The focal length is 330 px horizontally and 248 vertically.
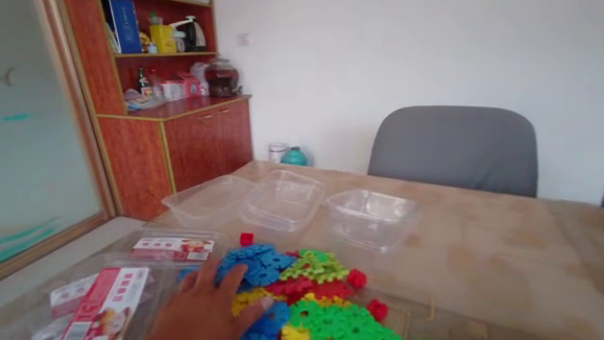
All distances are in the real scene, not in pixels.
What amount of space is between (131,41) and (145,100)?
373 millimetres

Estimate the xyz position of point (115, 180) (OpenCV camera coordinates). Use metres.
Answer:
(-0.964, 0.071, 1.633)

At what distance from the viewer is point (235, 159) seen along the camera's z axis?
196.7 centimetres

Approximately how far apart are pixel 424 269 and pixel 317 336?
0.671ft

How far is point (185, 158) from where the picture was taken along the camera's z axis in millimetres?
1536

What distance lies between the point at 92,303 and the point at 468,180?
89.7 cm

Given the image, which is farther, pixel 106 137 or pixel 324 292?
pixel 106 137

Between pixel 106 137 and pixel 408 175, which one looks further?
pixel 106 137

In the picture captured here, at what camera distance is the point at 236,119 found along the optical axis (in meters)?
1.828

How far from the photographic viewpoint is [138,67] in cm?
152.0

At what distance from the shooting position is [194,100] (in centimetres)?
192.1

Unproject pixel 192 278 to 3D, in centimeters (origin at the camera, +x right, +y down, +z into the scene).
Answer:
(-12.8, 16.2, 38.9)

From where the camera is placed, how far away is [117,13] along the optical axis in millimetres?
1231

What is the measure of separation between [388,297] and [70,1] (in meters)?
1.657

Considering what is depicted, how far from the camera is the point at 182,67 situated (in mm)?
1825

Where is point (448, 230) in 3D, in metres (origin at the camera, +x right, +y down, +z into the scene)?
(0.236, 0.127, 0.583)

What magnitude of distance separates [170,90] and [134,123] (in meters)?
0.479

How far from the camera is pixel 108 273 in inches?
16.59

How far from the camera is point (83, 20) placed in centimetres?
115.9

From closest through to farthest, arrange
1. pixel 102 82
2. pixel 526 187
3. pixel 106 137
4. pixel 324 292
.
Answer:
pixel 324 292 → pixel 526 187 → pixel 102 82 → pixel 106 137

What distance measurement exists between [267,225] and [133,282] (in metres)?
0.201

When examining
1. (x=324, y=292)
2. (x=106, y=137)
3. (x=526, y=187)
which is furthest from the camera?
(x=106, y=137)
